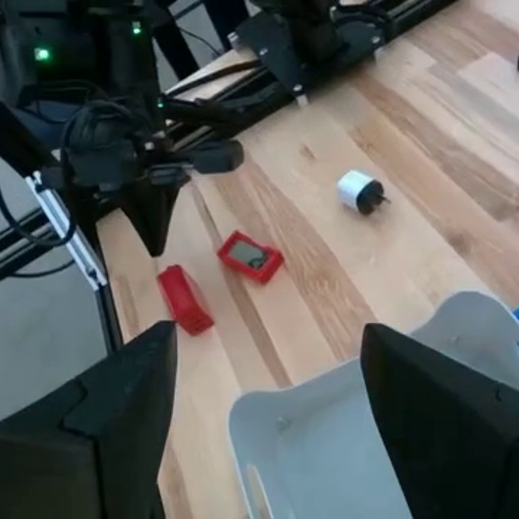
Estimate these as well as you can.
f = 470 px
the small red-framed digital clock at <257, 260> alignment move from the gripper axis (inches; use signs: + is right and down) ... (0.7, 4.2)
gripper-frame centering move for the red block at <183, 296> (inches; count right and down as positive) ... (-2.1, 5.3)
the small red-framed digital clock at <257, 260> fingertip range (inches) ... 14.2
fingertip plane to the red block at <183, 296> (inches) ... 12.5
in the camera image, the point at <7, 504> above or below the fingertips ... below
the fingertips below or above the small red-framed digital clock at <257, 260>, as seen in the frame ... below
